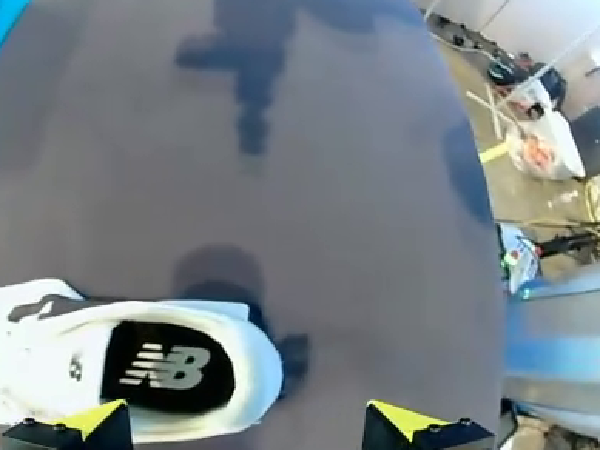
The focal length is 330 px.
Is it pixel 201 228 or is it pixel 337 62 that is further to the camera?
pixel 337 62

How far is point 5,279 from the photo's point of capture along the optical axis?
19.4cm

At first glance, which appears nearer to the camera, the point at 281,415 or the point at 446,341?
the point at 281,415

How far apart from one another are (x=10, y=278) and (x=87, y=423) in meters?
0.23

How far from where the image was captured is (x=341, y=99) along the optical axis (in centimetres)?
33.4

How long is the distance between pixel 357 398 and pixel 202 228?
0.629 ft

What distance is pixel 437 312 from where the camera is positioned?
28.8 cm

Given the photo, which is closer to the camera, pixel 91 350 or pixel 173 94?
pixel 91 350

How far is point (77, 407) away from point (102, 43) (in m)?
0.38

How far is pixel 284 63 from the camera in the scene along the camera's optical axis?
33.3 cm

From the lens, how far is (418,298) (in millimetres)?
287

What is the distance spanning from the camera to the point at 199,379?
7.06 inches

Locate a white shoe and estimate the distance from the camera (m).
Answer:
(53, 359), 0.120 m

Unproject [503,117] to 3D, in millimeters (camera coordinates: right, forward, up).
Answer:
(1289, 1689, 723)

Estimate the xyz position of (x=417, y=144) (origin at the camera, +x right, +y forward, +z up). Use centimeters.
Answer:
(13.2, 34.3, 9.4)

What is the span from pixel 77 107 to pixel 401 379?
16.10 inches

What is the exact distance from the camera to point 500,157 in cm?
156.6

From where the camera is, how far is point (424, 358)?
271 mm
